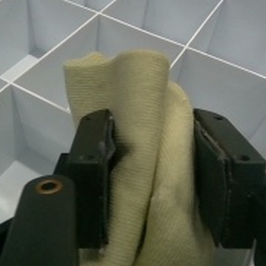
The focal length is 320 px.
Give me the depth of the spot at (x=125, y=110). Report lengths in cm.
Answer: 9.2 cm
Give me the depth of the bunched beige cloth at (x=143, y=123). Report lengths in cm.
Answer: 8.9 cm
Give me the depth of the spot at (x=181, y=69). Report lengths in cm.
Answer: 19.2 cm
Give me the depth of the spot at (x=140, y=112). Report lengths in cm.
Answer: 9.0 cm
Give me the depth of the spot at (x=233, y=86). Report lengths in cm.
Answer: 18.4 cm
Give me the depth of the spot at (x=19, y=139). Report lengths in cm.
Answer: 18.0 cm
